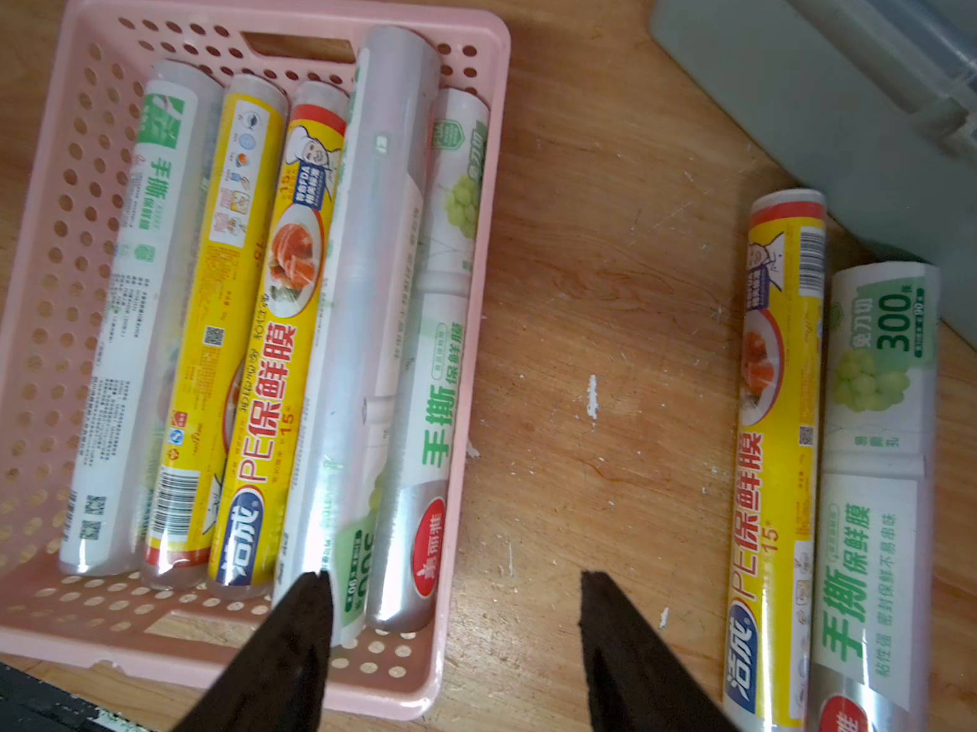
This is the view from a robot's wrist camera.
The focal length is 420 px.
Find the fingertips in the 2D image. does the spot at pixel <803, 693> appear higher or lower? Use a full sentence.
In the 2D image, the spot at pixel <803, 693> appears lower than the fingertips.
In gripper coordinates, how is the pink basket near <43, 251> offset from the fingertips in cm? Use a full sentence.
My fingers reach the pink basket once I move 24.4 cm to the left, 3.2 cm up and 17.8 cm forward.
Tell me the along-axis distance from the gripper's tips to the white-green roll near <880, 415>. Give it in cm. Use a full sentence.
The white-green roll near <880, 415> lies ahead of the gripper tips, along the gripper axis, by 14.2 cm.
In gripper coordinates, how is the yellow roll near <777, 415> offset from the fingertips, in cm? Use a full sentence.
Using the gripper's own axes, the move from the fingertips to the yellow roll near <777, 415> is 18.4 cm to the right, 5.1 cm down and 15.0 cm forward.
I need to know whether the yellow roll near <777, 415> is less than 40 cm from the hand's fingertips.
Yes
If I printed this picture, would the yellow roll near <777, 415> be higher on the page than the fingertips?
Yes.
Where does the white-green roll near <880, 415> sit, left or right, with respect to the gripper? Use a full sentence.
To reach the white-green roll near <880, 415>, the hand has to go right.
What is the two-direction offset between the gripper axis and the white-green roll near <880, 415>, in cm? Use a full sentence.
The sideways and vertical offset from the gripper's axis to the white-green roll near <880, 415> is 23.6 cm to the right and 4.6 cm down.
